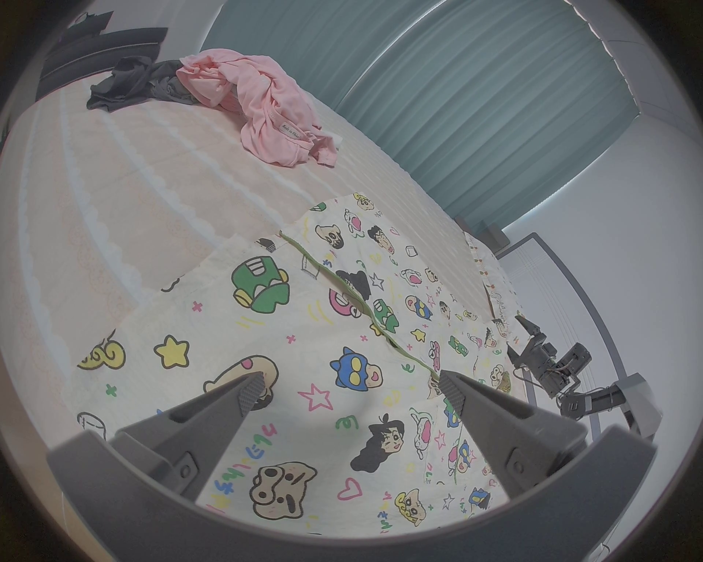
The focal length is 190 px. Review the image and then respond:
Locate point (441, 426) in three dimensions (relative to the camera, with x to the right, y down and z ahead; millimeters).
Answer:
(114, 184, 189)

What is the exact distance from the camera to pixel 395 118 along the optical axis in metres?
1.057

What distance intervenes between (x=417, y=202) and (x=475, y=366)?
64.3 cm

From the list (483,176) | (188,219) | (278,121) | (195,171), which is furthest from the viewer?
(483,176)

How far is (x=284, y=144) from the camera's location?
255 millimetres

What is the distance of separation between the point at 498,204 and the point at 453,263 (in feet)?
4.167

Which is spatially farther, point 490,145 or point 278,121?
point 490,145

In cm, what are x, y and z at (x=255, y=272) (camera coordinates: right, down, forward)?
(-7.9, -0.7, 14.7)

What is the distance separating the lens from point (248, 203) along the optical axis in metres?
0.192

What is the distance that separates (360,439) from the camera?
13.0cm

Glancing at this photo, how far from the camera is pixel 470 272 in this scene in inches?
27.35

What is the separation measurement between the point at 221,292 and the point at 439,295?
36.3 centimetres

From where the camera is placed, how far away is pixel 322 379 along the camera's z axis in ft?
0.476

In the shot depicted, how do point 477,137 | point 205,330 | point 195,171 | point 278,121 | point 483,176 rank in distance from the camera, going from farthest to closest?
point 483,176 > point 477,137 > point 278,121 > point 195,171 > point 205,330

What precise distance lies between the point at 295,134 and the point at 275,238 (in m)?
0.224

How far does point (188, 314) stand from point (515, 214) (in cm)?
202.4

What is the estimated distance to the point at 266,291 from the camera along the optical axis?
150 millimetres

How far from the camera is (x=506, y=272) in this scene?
1.067 meters

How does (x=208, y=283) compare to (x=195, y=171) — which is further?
(x=195, y=171)

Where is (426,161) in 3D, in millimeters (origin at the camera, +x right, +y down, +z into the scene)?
(564, -890, 1213)

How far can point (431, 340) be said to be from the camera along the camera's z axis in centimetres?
25.8

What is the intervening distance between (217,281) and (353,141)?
0.816 m

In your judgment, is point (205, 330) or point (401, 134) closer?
point (205, 330)
